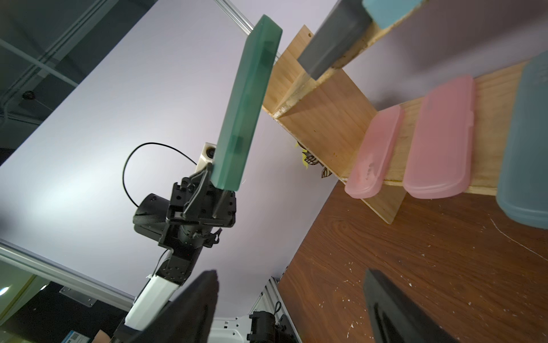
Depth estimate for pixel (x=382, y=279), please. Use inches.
3.2 inches.

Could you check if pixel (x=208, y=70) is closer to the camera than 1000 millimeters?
Yep.

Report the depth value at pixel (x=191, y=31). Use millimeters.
707 millimeters.

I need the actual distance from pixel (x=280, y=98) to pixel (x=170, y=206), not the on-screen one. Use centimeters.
28.6 centimeters.

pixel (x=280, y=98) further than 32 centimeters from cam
Yep.

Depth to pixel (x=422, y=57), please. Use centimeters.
47.7 centimeters.

